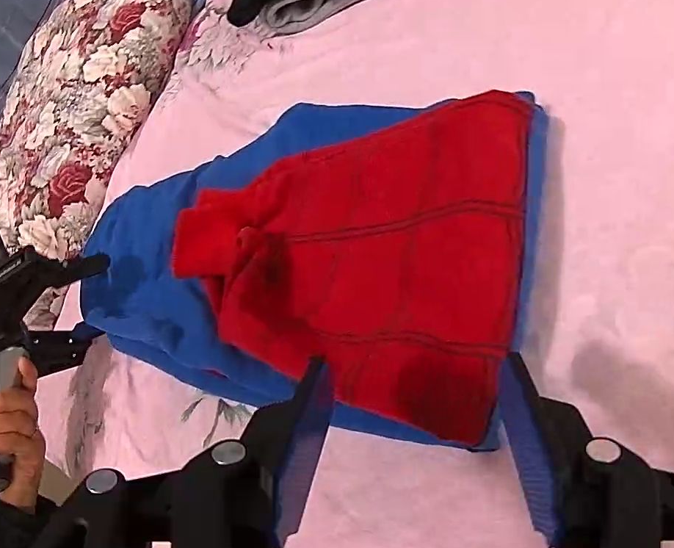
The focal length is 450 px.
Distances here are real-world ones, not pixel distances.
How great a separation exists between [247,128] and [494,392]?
0.333 m

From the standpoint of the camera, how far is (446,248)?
18.0cm

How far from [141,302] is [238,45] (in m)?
0.350

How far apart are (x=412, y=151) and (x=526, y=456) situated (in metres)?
0.167

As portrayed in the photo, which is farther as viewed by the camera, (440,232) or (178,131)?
(178,131)

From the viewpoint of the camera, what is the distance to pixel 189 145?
46.2 cm

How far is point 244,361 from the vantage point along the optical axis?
0.234 metres

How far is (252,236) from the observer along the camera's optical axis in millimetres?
248

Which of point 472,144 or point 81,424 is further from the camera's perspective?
point 81,424

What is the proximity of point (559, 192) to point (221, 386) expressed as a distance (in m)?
0.203

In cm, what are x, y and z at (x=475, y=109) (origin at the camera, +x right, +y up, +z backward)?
(6.4, 7.9, -19.9)

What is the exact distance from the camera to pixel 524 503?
5.16 inches

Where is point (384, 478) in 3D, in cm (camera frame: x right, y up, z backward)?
(1.6, -8.2, -16.8)

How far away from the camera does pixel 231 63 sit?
488 millimetres

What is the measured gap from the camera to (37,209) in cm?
50.5

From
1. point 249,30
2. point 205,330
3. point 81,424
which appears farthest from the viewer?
point 249,30

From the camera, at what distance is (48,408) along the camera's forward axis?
1.344 feet
